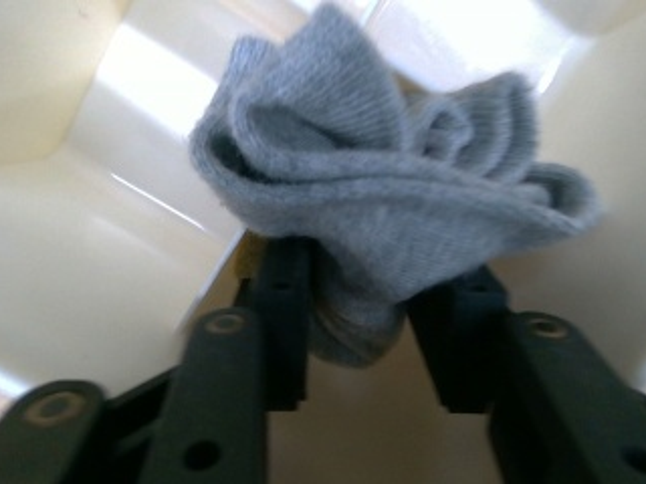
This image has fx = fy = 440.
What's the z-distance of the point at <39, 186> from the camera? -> 10.4 cm
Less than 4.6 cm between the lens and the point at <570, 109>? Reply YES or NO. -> NO
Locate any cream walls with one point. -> <19, 232>
